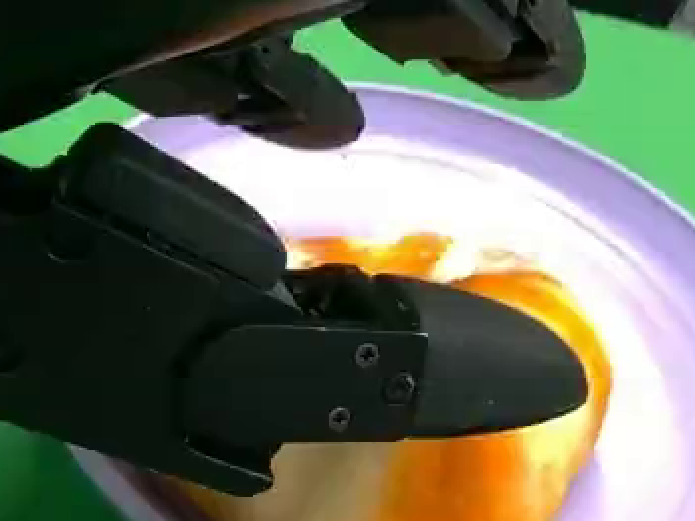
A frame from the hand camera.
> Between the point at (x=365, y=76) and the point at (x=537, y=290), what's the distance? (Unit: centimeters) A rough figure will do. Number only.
20
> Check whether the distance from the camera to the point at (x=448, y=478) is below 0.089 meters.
No
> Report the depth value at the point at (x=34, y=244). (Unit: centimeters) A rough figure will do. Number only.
9
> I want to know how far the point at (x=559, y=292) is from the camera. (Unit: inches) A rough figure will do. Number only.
7
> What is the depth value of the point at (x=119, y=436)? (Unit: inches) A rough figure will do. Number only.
4
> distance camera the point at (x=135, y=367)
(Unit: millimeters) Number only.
94
